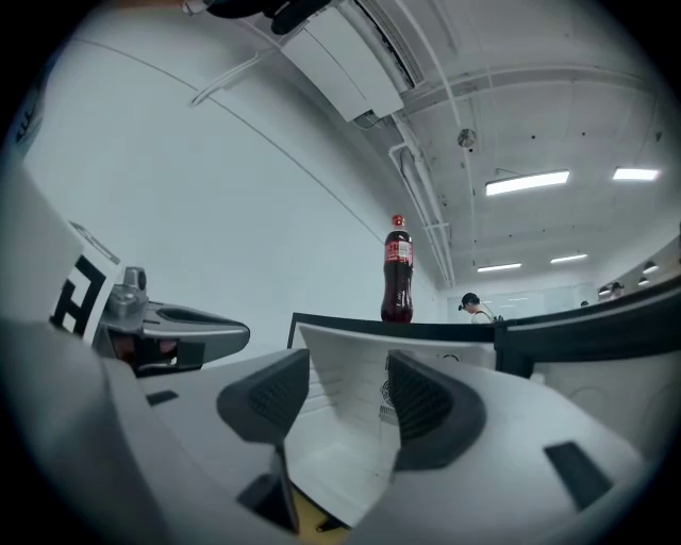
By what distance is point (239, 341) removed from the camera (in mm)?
137

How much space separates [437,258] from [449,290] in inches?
101.52

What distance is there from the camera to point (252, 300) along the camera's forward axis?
2.138 ft

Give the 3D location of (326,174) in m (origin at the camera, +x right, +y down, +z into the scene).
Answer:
(-0.134, -0.759, 1.144)

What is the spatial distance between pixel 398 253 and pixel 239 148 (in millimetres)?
933

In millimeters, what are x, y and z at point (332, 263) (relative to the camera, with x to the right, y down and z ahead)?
(-74, -51, 1098)

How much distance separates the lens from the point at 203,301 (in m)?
0.492

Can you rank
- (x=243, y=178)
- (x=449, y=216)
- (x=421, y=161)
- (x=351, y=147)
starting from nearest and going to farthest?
(x=243, y=178) → (x=421, y=161) → (x=351, y=147) → (x=449, y=216)

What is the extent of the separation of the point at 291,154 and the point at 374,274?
1215mm

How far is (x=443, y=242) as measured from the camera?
2.610 metres

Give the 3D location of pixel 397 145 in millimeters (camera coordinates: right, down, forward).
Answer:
(513, -1190, 1252)

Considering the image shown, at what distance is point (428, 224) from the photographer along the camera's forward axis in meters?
2.212

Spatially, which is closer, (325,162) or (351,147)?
(325,162)

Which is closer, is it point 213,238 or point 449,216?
point 213,238

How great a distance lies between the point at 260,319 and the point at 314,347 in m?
0.410

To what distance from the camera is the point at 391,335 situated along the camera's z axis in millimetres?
224

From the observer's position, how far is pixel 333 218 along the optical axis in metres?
1.158

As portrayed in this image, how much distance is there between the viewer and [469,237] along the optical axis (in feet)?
12.085

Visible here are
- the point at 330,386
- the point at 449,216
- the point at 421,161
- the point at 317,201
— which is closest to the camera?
the point at 330,386

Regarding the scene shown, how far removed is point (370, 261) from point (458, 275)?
488.6 cm

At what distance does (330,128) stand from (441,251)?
2879 millimetres

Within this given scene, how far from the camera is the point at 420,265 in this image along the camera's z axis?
3.299 meters

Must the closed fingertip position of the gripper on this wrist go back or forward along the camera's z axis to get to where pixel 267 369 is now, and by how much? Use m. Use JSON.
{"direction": "back", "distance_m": 0.040}

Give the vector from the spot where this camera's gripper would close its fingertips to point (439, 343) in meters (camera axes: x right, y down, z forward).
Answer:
(0.132, 0.041, 0.072)

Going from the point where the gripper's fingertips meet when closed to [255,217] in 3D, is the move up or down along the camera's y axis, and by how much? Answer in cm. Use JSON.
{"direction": "up", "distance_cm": 30.9}

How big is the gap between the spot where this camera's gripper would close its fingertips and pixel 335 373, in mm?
410

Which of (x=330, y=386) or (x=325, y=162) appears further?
(x=325, y=162)
